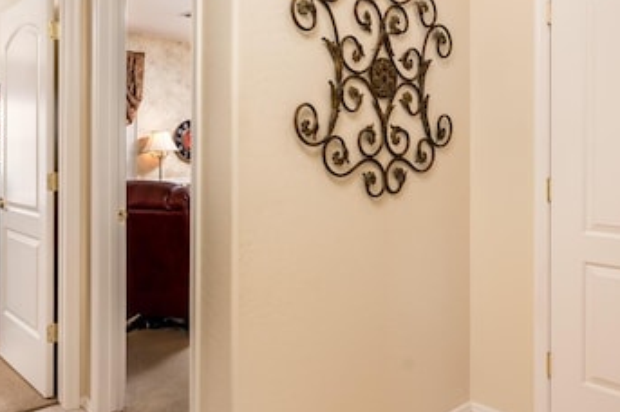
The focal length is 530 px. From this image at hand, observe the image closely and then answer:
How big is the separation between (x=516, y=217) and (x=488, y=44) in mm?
803

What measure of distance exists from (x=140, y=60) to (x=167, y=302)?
3.86m

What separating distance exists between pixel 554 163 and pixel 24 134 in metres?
2.63

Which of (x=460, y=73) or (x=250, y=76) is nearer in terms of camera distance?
(x=250, y=76)

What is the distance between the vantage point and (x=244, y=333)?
5.42ft

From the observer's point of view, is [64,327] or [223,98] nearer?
[223,98]

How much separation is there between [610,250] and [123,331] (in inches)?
86.0

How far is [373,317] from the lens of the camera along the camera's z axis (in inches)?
80.6

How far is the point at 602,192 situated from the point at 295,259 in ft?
4.13

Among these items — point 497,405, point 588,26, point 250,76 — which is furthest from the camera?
point 497,405

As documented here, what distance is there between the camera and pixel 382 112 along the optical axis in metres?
2.03

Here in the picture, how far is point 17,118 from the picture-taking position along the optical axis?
9.64 ft

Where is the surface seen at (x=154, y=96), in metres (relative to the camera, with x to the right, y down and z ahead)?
(-1.94, -1.38, 6.65)

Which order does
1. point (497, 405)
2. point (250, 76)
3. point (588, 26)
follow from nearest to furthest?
point (250, 76) < point (588, 26) < point (497, 405)

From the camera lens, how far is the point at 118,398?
8.42 ft

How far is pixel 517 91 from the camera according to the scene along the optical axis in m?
2.29

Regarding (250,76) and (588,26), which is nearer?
(250,76)

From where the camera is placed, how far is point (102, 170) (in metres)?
2.47

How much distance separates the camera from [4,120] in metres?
3.12

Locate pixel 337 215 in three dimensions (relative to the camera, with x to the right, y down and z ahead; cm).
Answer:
(10, 3, 190)

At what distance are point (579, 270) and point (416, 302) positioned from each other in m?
0.67

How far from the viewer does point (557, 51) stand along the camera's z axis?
7.03 feet

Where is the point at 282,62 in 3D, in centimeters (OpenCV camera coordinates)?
(-9, -47, 171)
